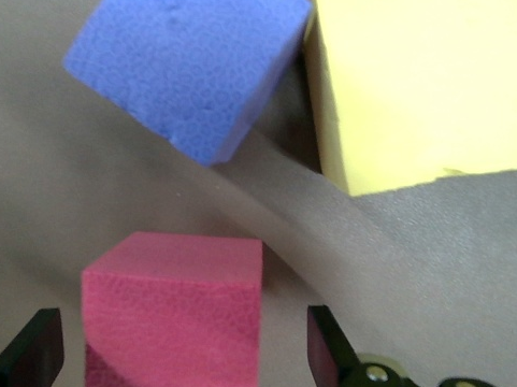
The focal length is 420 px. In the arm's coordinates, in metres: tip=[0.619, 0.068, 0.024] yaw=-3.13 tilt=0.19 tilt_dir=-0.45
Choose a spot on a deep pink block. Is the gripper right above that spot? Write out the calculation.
Deep pink block: pixel (171, 302)
Where the gripper would land: (185, 313)
Error right in the image: about 0.002 m
Error up in the image: about 0.015 m
Image right, in the arm's axes = (cos(yaw), sin(yaw)) = (cos(-3.13), sin(-3.13)) = (-1.000, -0.012)
Image up, in the arm's axes = (-sin(yaw), cos(yaw)) = (0.012, -1.000)
Move = error right * image right + error up * image up = 0.002 * (-1.000, -0.012) + 0.015 * (0.012, -1.000) = (-0.002, -0.015) m
New position = tip + move = (0.619, 0.068) + (-0.002, -0.015) = (0.617, 0.053) m
Distance to move = sqrt((-0.002)^2 + (-0.015)^2) = 0.015 m
Lined up (within 0.02 m)? 0.015 < 0.02, so yes
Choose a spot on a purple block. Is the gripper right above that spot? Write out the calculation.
Purple block: pixel (190, 41)
Where the gripper would land: (185, 313)
Error right in the image: about 0.011 m
Error up in the image: about 0.097 m
Image right, in the arm's axes = (cos(yaw), sin(yaw)) = (cos(-3.13), sin(-3.13)) = (-1.000, -0.012)
Image up, in the arm's axes = (-sin(yaw), cos(yaw)) = (0.012, -1.000)
Move = error right * image right + error up * image up = 0.011 * (-1.000, -0.012) + 0.097 * (0.012, -1.000) = (-0.010, -0.097) m
New position = tip + move = (0.619, 0.068) + (-0.010, -0.097) = (0.609, -0.029) m
Distance to move = sqrt((-0.010)^2 + (-0.097)^2) = 0.098 m
Lined up (within 0.02 m)? 0.098 >= 0.02, so no
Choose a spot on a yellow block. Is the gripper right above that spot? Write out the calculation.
Yellow block: pixel (429, 85)
Where the gripper would land: (185, 313)
Error right in the image: about 0.080 m
Error up in the image: about 0.082 m
Image right, in the arm's axes = (cos(yaw), sin(yaw)) = (cos(-3.13), sin(-3.13)) = (-1.000, -0.012)
Image up, in the arm's axes = (-sin(yaw), cos(yaw)) = (0.012, -1.000)
Move = error right * image right + error up * image up = 0.080 * (-1.000, -0.012) + 0.082 * (0.012, -1.000) = (-0.079, -0.083) m
New position = tip + move = (0.619, 0.068) + (-0.079, -0.083) = (0.540, -0.015) m
Distance to move = sqrt((-0.079)^2 + (-0.083)^2) = 0.115 m
Lined up (within 0.02 m)? 0.115 >= 0.02, so no
